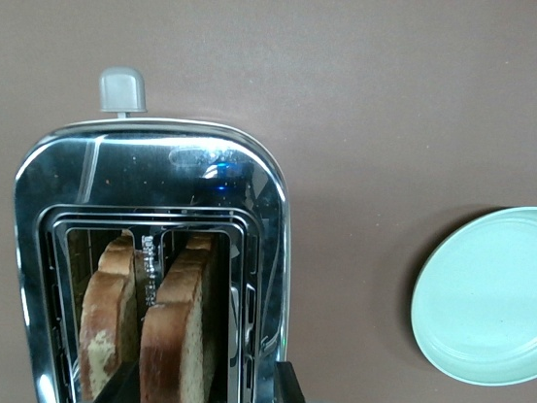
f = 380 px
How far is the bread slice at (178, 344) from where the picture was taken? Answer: approximately 169 mm
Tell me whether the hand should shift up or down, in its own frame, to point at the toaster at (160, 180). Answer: up
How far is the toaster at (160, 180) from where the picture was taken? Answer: approximately 189 mm
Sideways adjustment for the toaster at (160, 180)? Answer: left by 24 mm
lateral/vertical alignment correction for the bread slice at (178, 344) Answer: left by 13 mm; up by 14 mm
